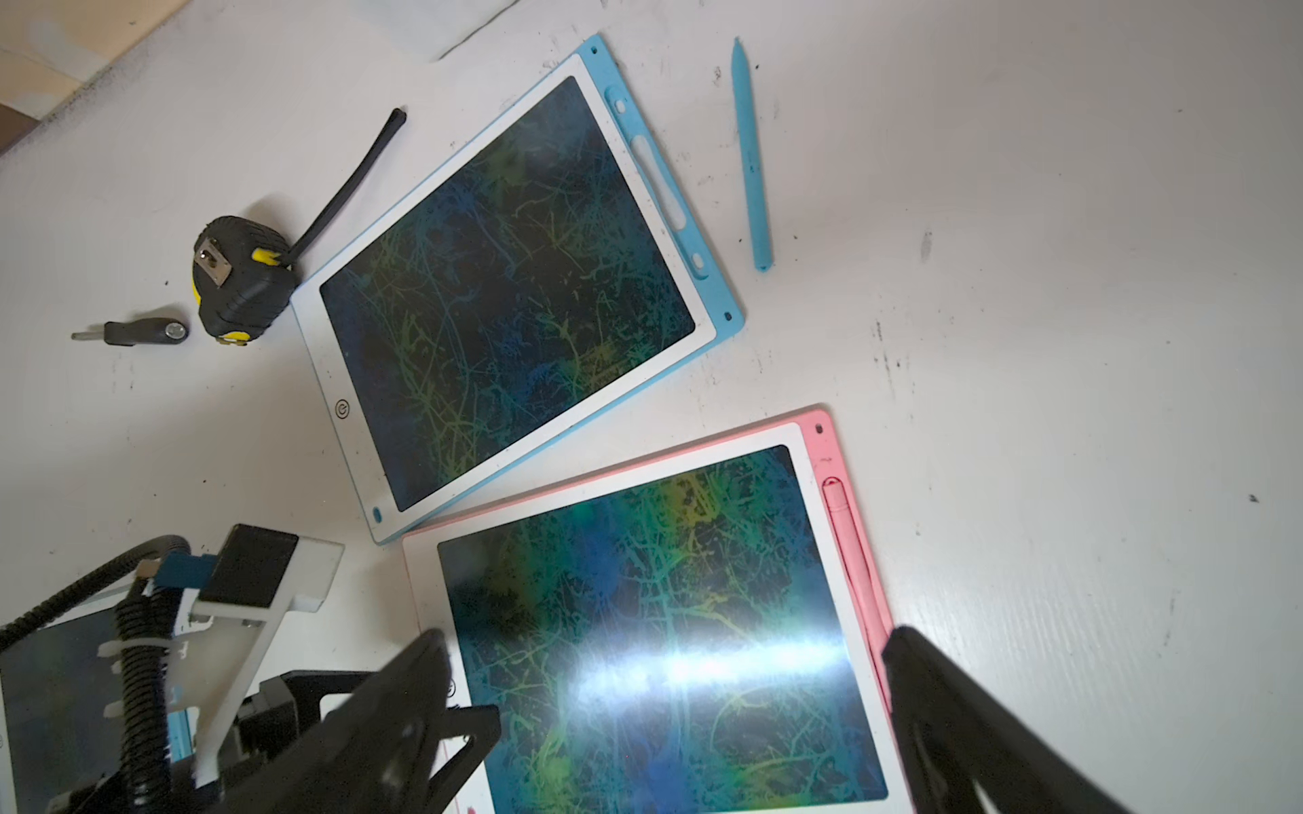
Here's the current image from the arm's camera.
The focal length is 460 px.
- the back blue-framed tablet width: 18.7 cm.
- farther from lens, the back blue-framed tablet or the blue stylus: The back blue-framed tablet.
